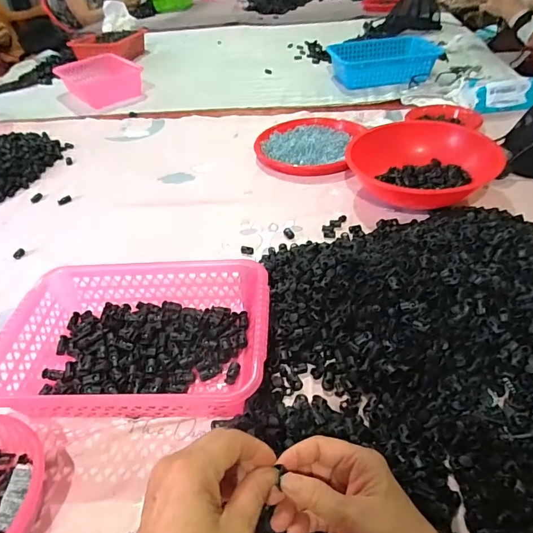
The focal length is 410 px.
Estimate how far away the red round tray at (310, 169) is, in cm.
93.6
